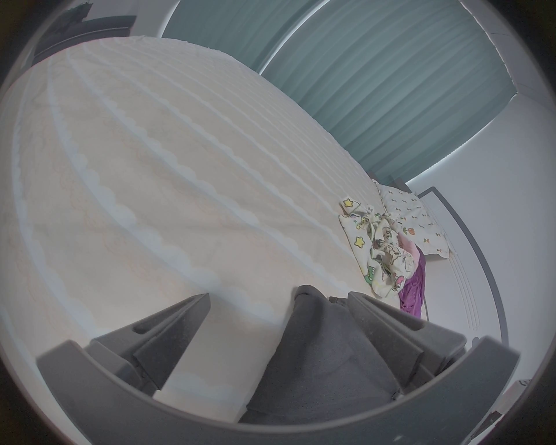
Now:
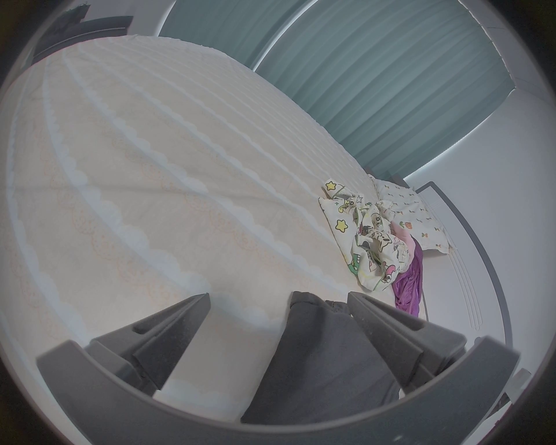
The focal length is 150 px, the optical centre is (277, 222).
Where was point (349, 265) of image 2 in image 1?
[365, 276]
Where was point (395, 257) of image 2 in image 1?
[403, 268]
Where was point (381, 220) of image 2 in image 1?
[390, 233]
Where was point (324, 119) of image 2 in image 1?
[329, 123]
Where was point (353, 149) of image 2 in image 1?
[357, 154]
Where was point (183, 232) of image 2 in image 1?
[248, 266]
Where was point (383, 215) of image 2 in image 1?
[392, 227]
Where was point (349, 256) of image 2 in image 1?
[365, 269]
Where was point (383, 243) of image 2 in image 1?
[394, 257]
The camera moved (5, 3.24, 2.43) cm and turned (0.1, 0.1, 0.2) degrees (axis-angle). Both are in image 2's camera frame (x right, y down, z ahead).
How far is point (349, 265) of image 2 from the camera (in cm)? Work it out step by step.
Match in image 1: (365, 276)
Lens distortion: too large to triangulate
Depth by eye ≈ 23.8 cm
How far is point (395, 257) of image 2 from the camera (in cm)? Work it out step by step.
Match in image 1: (403, 268)
Lens distortion: too large to triangulate
Depth by eye ≈ 22.5 cm
